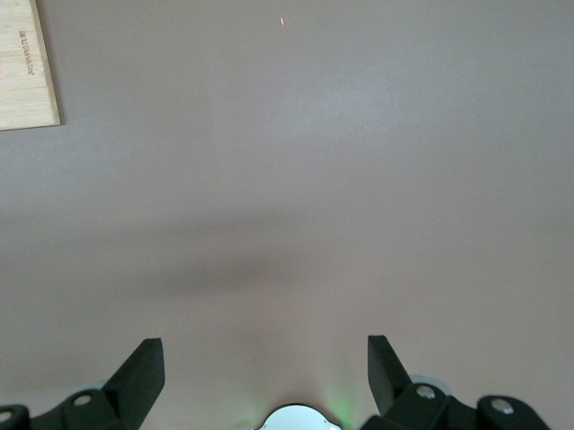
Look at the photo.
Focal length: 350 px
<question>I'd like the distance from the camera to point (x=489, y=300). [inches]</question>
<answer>26.3 in</answer>
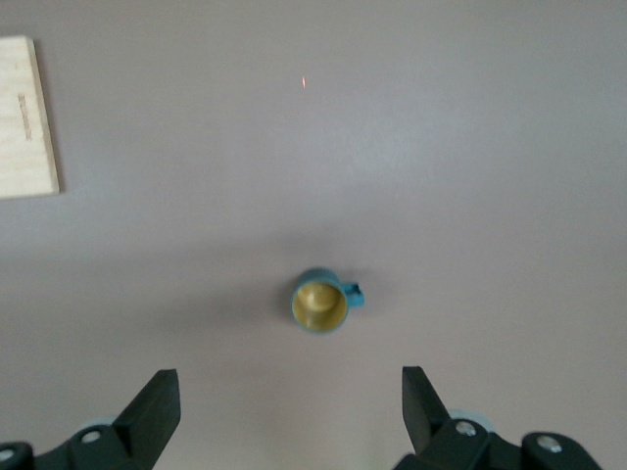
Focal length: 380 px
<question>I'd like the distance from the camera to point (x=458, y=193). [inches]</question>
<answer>23.9 in</answer>
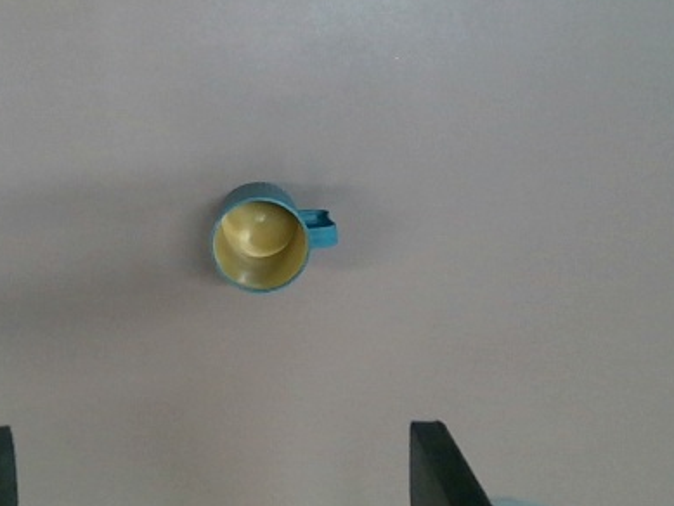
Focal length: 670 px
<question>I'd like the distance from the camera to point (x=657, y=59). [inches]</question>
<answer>25.0 in</answer>
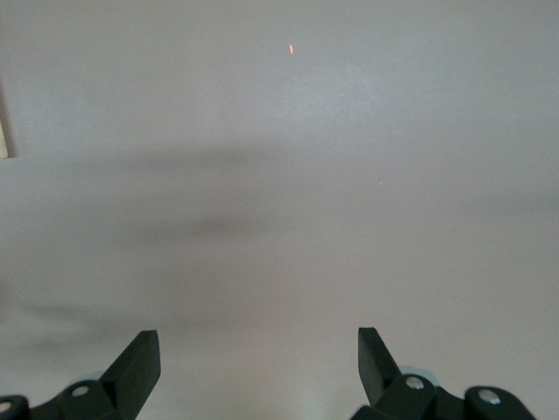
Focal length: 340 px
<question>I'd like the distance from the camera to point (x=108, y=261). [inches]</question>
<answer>21.3 in</answer>
